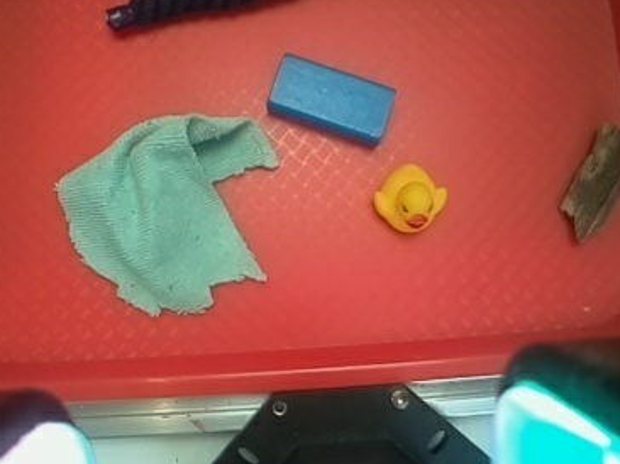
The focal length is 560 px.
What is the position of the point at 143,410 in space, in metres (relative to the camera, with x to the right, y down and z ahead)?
(-0.083, 0.089, 0.276)

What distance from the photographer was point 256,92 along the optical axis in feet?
0.956

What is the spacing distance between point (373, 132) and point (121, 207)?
0.430ft

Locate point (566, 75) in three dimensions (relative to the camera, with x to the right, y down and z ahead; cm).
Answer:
(14.0, -8.5, 30.1)

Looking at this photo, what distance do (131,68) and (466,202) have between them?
0.620 feet

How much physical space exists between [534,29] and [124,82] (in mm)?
222

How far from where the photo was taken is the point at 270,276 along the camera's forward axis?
0.284 m

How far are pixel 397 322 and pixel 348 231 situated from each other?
0.174 ft

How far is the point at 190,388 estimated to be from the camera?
268 millimetres

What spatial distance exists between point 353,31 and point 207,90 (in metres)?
0.084

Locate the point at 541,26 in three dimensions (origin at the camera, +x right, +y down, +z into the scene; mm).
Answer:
(127, -113, 302)

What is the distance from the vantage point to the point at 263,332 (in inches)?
11.11

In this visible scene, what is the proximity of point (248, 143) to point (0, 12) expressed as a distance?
0.152m

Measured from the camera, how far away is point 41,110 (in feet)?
0.931

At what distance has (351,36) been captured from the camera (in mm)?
296

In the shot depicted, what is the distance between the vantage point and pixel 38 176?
0.921 feet

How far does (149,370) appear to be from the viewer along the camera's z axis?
10.65 inches

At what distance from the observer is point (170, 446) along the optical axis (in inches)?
10.84
